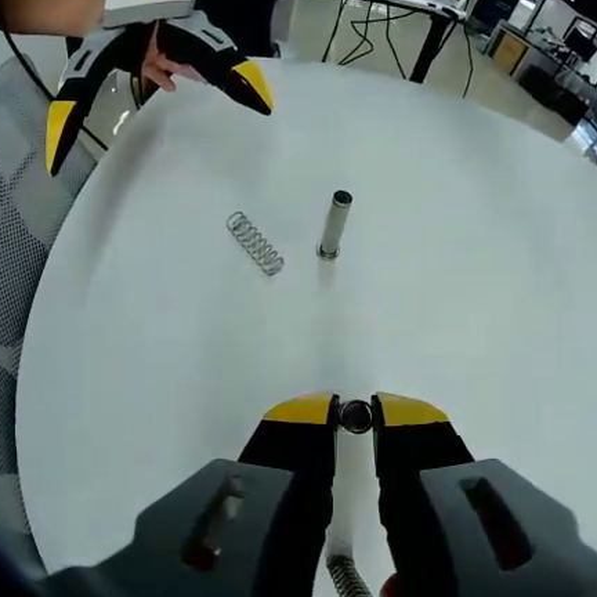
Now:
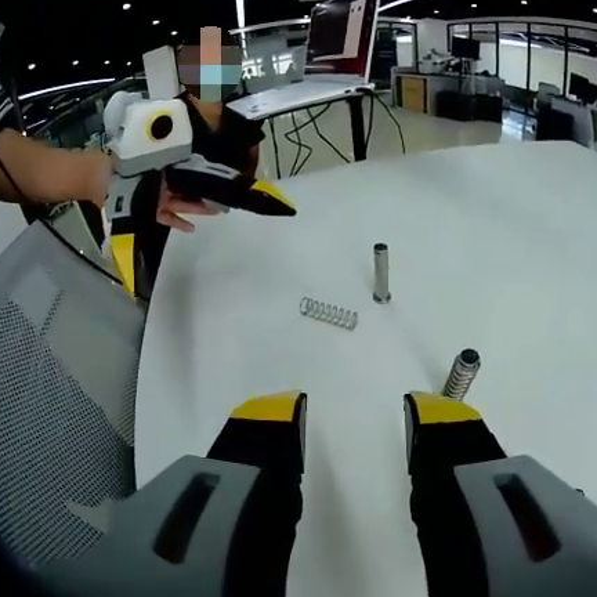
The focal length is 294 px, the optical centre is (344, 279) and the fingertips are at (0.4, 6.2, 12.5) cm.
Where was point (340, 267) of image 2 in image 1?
[300, 196]
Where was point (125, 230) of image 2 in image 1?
[69, 95]
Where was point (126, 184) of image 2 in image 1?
[102, 36]
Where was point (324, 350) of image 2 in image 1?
[231, 284]
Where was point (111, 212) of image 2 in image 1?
[70, 68]
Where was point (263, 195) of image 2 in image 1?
[241, 81]
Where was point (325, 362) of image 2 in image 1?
[227, 299]
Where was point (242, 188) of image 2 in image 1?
[225, 65]
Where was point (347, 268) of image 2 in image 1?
[307, 201]
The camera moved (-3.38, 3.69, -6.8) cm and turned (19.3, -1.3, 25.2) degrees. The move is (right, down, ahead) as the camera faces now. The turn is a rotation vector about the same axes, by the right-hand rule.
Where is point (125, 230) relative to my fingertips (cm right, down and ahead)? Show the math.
Match in image 1: (69, 95)
Lens distortion: too large to triangulate
Depth: about 17.1 cm
Right of the camera: about -16.4 cm
Down from the camera: about -3.6 cm
From the fingertips = (right, down, depth) - fingertips = (-16.4, -3.6, 17.1) - (0.4, 6.2, 12.5) = (-16.8, -9.8, 4.6) cm
Would closing now pinch that exact spot? no
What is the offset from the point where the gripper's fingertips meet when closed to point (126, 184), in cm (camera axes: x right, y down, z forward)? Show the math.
Match in image 1: (102, 36)
Lens distortion: too large to triangulate
Depth: about 17.4 cm
Right of the camera: about -17.1 cm
Down from the camera: about -7.4 cm
From the fingertips = (right, down, depth) - fingertips = (-17.1, -7.4, 17.4) - (0.4, 6.2, 12.5) = (-17.5, -13.6, 4.9) cm
Would closing now pinch that exact spot? no
